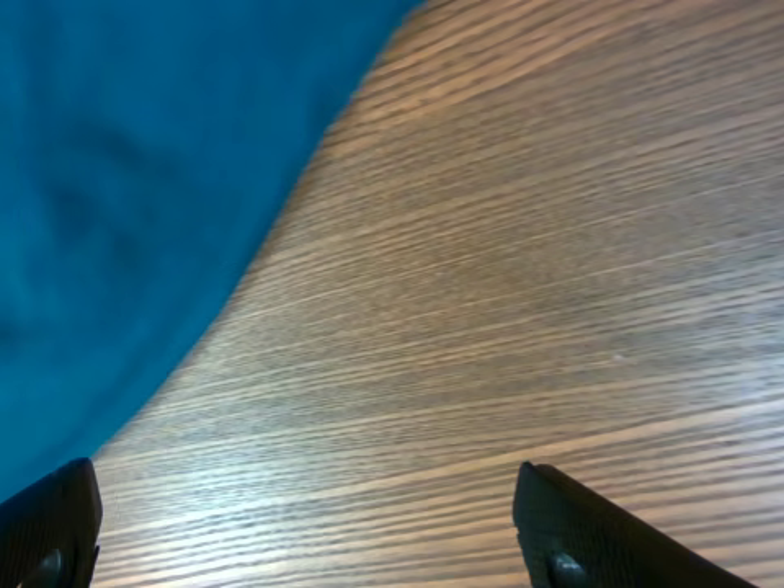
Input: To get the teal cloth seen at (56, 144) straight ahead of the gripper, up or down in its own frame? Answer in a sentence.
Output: To aim directly at the teal cloth seen at (56, 144), the end effector must shift, in its own frame, up.
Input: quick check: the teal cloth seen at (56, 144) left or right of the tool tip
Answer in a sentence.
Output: To line up with the teal cloth seen at (56, 144), the gripper must shift left.
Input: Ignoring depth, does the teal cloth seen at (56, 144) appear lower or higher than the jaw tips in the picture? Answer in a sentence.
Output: The teal cloth seen at (56, 144) is higher in the picture.
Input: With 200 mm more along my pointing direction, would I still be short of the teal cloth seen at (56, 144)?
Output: no
